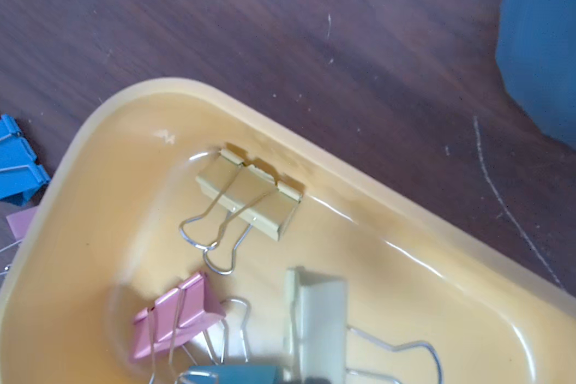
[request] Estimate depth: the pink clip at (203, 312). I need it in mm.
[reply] ~188 millimeters
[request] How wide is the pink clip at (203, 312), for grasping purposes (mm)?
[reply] ~28 millimeters
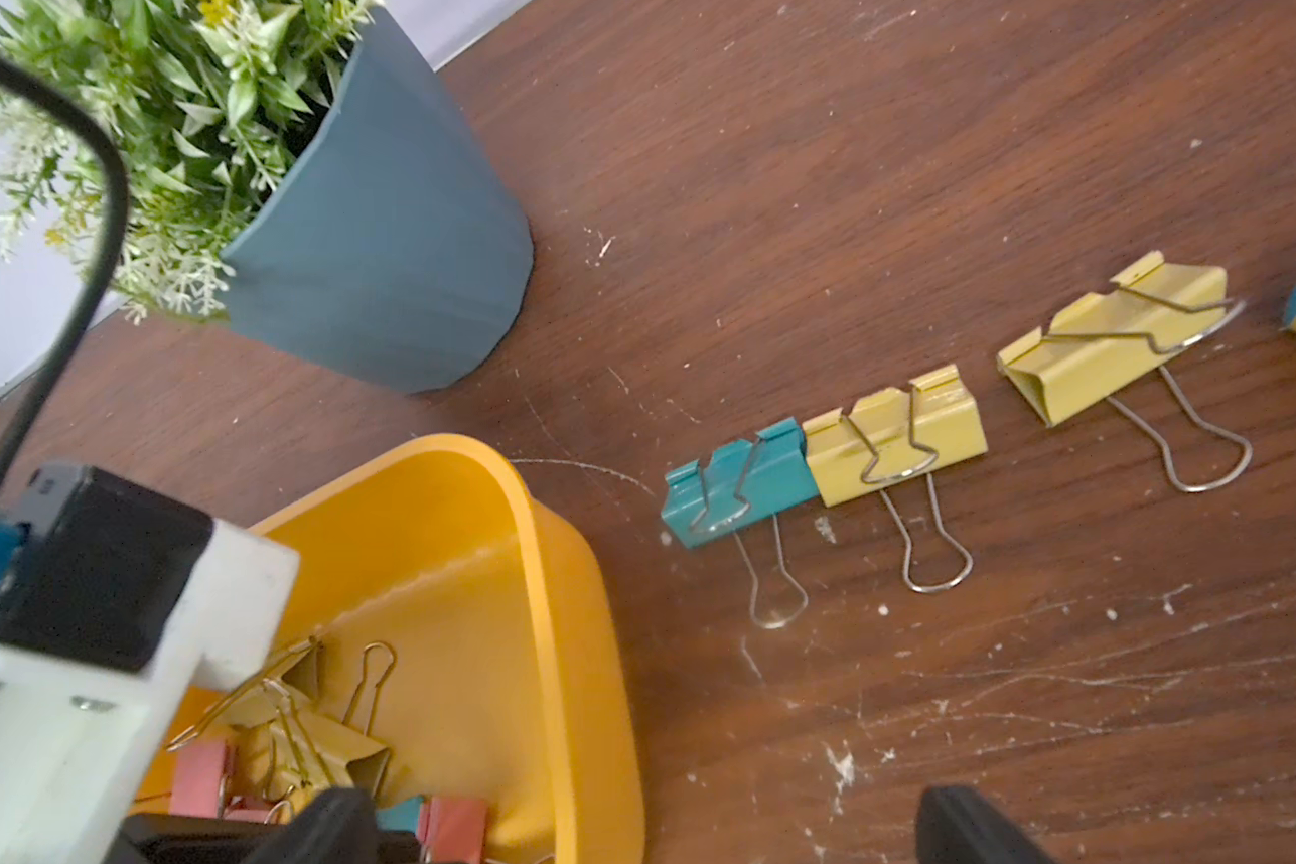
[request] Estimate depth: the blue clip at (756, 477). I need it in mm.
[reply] ~224 millimeters
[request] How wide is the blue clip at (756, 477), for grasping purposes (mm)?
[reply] ~27 millimeters
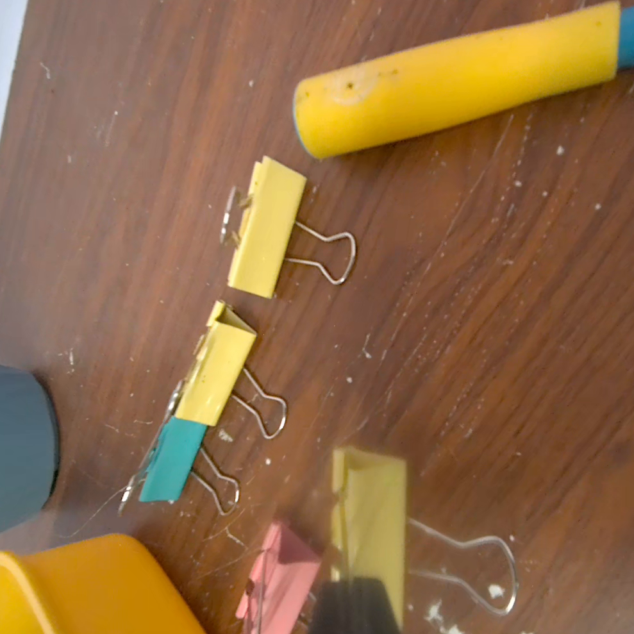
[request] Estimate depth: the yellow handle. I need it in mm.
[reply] ~136 millimeters
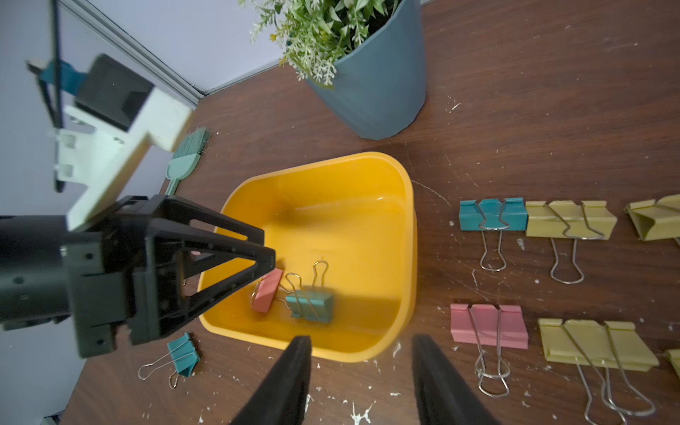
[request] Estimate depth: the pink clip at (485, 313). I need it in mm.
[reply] ~191 millimeters
